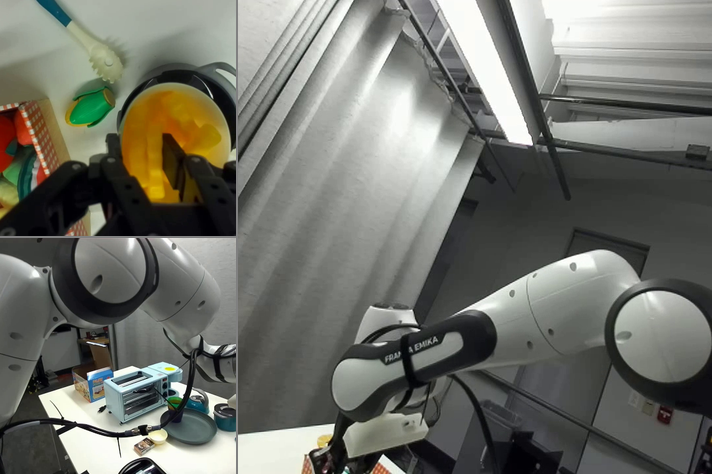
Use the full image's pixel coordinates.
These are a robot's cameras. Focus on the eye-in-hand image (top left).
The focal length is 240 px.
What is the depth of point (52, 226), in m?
0.09
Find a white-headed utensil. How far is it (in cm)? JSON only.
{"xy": [107, 62], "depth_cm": 31.2}
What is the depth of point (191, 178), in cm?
10.9
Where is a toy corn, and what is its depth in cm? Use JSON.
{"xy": [92, 109], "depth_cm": 31.2}
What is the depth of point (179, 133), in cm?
16.9
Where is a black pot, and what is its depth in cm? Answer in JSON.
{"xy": [174, 76], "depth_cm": 23.0}
